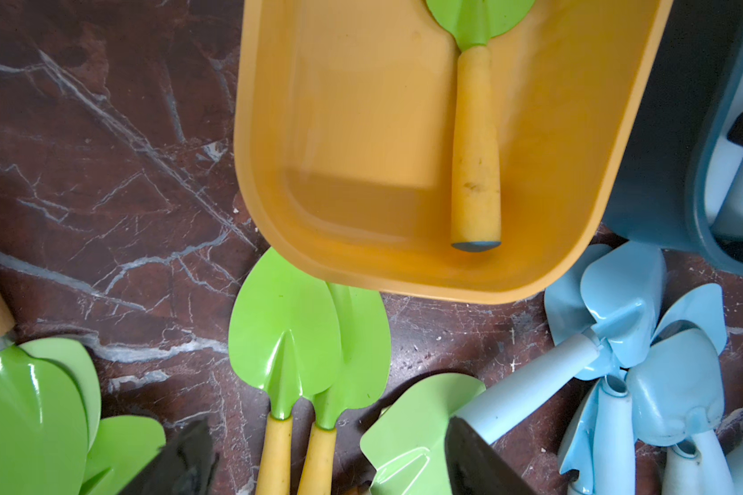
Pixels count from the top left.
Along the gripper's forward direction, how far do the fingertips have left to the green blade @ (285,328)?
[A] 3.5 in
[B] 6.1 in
A
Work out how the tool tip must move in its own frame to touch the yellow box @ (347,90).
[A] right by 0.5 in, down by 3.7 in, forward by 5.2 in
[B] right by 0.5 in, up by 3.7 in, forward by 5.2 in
B
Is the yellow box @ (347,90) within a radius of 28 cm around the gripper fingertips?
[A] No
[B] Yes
B
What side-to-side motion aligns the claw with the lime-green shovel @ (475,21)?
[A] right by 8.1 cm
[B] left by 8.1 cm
A
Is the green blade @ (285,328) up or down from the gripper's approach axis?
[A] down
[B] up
A
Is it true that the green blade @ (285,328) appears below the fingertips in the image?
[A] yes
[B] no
B
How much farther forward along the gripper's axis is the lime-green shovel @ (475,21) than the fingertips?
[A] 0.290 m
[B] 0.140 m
B
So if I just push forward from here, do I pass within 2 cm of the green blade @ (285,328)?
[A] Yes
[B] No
B
